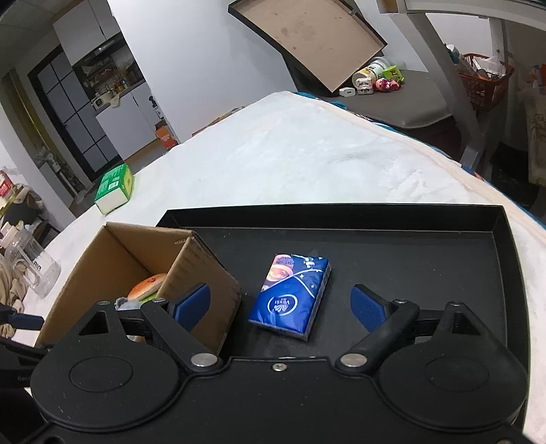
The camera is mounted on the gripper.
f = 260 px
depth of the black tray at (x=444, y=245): 18.4 centimeters
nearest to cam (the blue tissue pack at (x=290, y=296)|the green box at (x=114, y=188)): The blue tissue pack
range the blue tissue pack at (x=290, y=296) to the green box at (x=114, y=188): 53.1 centimeters
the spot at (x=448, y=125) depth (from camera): 39.1 centimeters
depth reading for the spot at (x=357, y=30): 58.2 centimeters
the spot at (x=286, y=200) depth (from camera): 29.8 centimeters
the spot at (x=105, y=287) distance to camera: 21.6 centimeters
